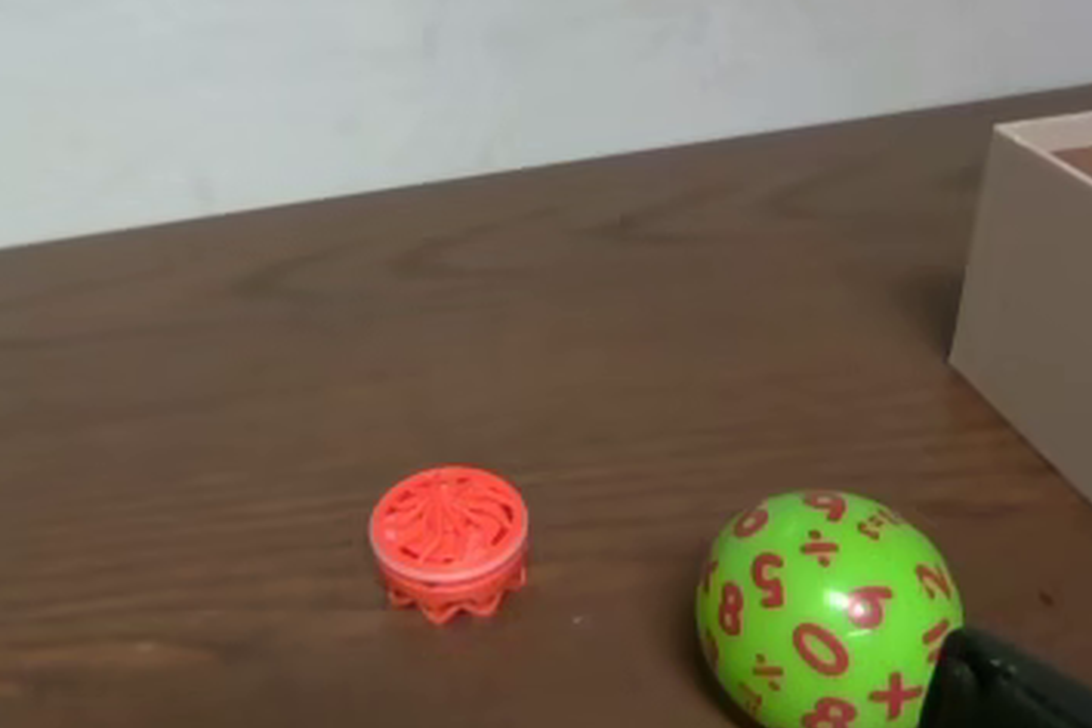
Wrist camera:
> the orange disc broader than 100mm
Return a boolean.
False
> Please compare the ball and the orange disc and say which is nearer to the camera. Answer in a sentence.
I'd say the ball.
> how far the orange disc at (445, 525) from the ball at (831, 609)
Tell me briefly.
approx 125mm
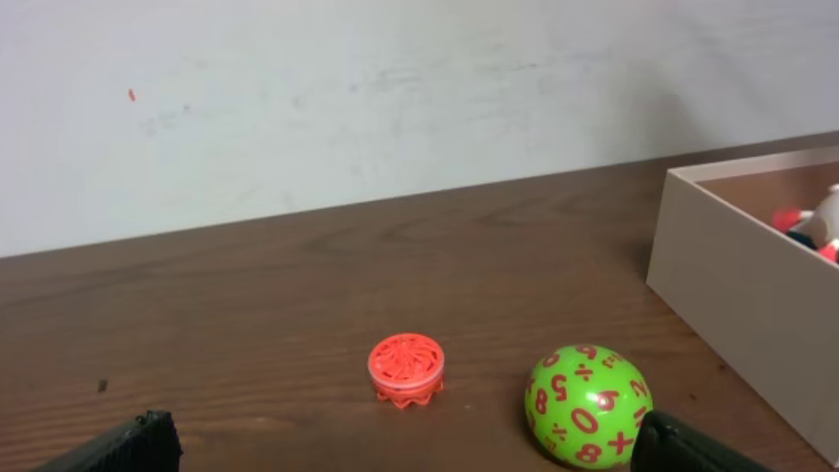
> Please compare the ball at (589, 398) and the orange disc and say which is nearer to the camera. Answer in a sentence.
I'd say the ball.
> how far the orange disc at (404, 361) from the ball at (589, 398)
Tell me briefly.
approx 126mm
